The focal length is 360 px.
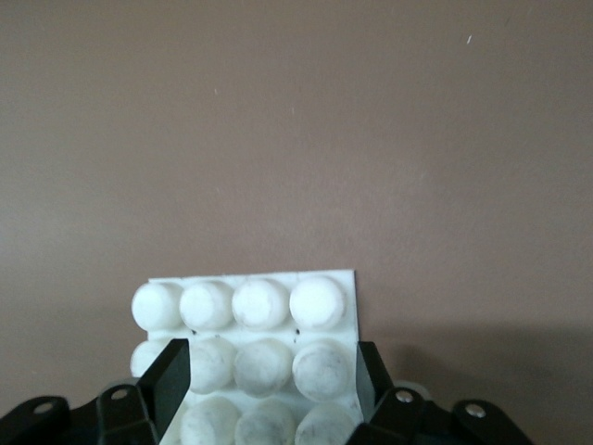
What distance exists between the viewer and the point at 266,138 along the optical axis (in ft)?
0.716

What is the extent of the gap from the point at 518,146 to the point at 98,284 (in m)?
0.265

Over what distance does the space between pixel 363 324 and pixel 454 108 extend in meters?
0.123

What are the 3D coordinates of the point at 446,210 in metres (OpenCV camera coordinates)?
(0.075, -0.007, 0.182)

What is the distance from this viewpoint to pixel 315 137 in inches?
8.22

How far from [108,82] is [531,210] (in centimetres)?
28.8

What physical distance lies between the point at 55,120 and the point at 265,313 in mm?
233

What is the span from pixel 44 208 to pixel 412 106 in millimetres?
268

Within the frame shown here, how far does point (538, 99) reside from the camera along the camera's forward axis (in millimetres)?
176

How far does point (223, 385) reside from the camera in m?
0.183

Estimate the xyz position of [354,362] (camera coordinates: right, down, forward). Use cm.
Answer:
(2.7, 6.7, 17.5)

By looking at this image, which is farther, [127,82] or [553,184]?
[127,82]

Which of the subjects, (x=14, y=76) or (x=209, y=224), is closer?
(x=209, y=224)

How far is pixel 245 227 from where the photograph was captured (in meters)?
0.214

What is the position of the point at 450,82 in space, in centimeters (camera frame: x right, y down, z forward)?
(8.1, -7.5, 19.0)

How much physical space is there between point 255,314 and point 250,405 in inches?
1.91

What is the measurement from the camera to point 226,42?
0.237 m

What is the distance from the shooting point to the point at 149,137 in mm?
245

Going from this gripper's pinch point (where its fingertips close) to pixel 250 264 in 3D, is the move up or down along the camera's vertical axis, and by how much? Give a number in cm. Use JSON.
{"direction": "up", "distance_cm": 3.6}

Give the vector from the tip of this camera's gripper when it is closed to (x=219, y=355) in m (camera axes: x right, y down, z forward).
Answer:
(-0.030, 0.007, 0.018)

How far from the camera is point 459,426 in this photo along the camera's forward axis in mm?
97

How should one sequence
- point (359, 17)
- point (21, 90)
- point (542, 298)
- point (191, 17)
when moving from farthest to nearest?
point (21, 90)
point (191, 17)
point (359, 17)
point (542, 298)

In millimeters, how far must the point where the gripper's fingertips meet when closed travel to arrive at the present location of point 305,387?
23

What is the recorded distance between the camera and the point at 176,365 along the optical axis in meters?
0.139

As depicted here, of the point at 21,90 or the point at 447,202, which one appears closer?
the point at 447,202

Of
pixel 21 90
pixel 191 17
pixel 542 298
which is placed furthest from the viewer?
pixel 21 90

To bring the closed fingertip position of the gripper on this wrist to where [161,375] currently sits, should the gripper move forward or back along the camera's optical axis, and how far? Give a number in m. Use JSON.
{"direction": "back", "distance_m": 0.040}
